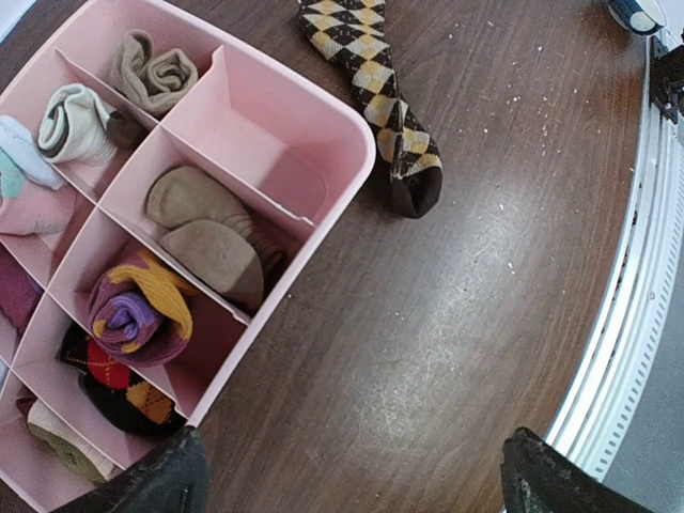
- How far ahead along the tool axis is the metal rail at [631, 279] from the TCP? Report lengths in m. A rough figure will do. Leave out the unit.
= 0.23
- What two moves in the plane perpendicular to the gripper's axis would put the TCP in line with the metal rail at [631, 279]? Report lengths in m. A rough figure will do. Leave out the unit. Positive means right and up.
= (0.31, -0.06)
